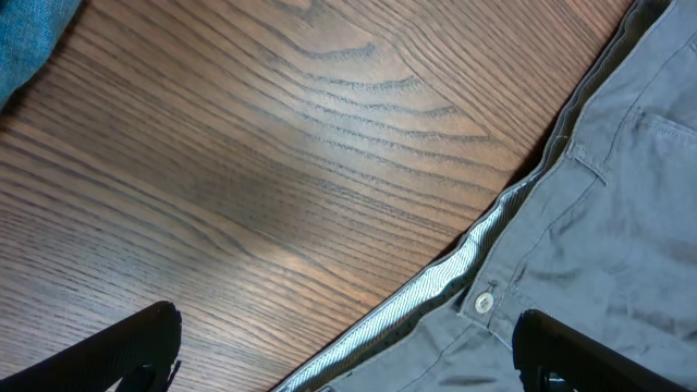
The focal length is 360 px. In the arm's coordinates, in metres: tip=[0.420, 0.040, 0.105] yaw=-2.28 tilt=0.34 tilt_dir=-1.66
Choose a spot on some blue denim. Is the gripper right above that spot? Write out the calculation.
Blue denim: at (35, 20)
Where the gripper would land: (292, 207)
Gap right in the image ~ -0.095 m
Gap up in the image ~ 0.087 m
Image right, in the arm's axes = (cos(yaw), sin(yaw)) = (cos(-2.28), sin(-2.28)) = (-0.651, -0.759)
Image up, in the arm's axes = (-sin(yaw), cos(yaw)) = (0.759, -0.651)
Move = gap right * image right + gap up * image up = -0.095 * (-0.651, -0.759) + 0.087 * (0.759, -0.651) = (0.128, 0.015) m
Target = tip + move = (0.420, 0.040) + (0.128, 0.015) = (0.548, 0.055) m
Length of the move = sqrt(0.128**2 + 0.015**2) = 0.129 m
Lined up (within 0.02 m)? 0.129 >= 0.02, so no
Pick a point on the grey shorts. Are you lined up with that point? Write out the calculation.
Grey shorts: at (579, 249)
Where the gripper would land: (292, 207)
Gap right in the image ~ 0.219 m
Gap up in the image ~ -0.051 m
Image right, in the arm's axes = (cos(yaw), sin(yaw)) = (cos(-2.28), sin(-2.28)) = (-0.651, -0.759)
Image up, in the arm's axes = (-sin(yaw), cos(yaw)) = (0.759, -0.651)
Move = gap right * image right + gap up * image up = 0.219 * (-0.651, -0.759) + (-0.051) * (0.759, -0.651) = (-0.181, -0.133) m
Target = tip + move = (0.420, 0.040) + (-0.181, -0.133) = (0.239, -0.093) m
Length of the move = sqrt((-0.181)**2 + (-0.133)**2) = 0.225 m
Lined up (within 0.02 m)? 0.225 >= 0.02, so no
